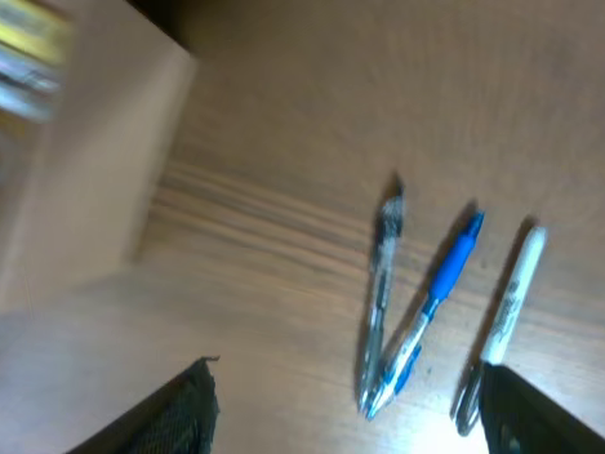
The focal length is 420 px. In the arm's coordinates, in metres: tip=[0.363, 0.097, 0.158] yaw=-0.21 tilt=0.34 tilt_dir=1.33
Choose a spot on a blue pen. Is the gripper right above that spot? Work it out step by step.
Blue pen: at (399, 365)
Spot straight below the gripper: (349, 263)
Gap right in the image ≈ 0.032 m
Gap up in the image ≈ -0.065 m
Image right, in the arm's axes = (cos(yaw), sin(yaw)) = (cos(-0.21), sin(-0.21)) = (0.978, -0.208)
Image up, in the arm's axes = (-sin(yaw), cos(yaw)) = (0.208, 0.978)
Move = gap right · image right + gap up · image up = 0.032 · (0.978, -0.208) + (-0.065) · (0.208, 0.978) = (0.018, -0.070) m
Target = tip + move = (0.363, 0.097) + (0.018, -0.070) = (0.381, 0.027) m
Distance to move = √(0.018² + (-0.070)²) = 0.072 m
Lined up (within 0.02 m)? 0.072 ≥ 0.02, so no
